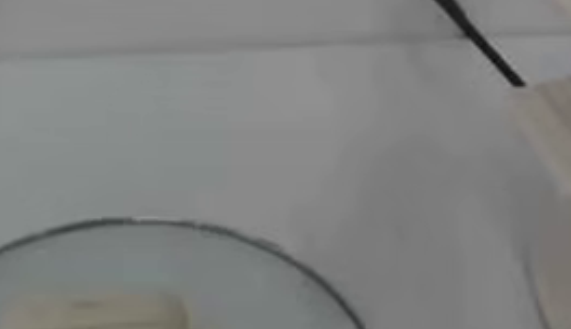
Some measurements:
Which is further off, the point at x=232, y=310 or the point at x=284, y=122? The point at x=284, y=122.
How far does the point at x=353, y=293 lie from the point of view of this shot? 41.7 cm.
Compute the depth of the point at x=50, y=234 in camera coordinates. 43.7 cm.
